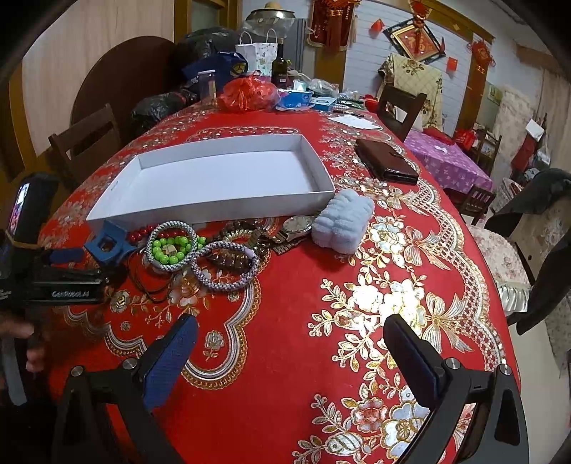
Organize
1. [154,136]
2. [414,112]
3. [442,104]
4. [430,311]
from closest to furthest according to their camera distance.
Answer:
1. [430,311]
2. [154,136]
3. [414,112]
4. [442,104]

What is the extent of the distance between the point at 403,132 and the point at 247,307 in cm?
79.7

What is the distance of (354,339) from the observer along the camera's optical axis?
6.44 inches

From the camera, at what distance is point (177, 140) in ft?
1.518

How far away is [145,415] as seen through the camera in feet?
0.136

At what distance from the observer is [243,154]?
0.377 m

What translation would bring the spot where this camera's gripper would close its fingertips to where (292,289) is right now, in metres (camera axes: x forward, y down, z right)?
(0.065, -0.005, 0.004)

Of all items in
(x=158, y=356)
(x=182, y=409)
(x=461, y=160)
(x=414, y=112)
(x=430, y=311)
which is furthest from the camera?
(x=461, y=160)

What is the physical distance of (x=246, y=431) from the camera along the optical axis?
0.114 meters

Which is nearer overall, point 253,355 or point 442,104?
point 253,355

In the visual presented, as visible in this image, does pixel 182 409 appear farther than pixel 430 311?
No

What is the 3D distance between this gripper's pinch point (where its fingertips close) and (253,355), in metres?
0.054

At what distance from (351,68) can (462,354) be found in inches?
117.37

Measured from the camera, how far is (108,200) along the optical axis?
0.850ft

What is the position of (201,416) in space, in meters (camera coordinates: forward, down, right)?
(0.117, 0.117, -0.061)

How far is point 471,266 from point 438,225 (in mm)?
81

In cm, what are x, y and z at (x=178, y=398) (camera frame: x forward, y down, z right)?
(12.4, 10.8, -8.1)

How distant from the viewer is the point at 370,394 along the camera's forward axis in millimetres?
132

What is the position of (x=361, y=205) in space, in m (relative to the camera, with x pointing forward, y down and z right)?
(0.218, -0.051, 0.078)

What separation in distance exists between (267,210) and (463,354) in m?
0.263

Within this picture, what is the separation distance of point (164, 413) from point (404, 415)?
182 mm

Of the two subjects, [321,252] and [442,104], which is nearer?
[321,252]

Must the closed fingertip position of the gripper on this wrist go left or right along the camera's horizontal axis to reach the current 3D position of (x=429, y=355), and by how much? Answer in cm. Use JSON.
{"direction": "right", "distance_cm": 5.7}

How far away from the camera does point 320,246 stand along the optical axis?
0.727ft

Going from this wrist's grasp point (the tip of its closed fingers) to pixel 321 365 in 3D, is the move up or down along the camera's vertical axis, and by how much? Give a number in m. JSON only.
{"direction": "down", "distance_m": 0.048}

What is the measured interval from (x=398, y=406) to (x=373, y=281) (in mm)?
120

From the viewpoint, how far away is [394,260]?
221mm
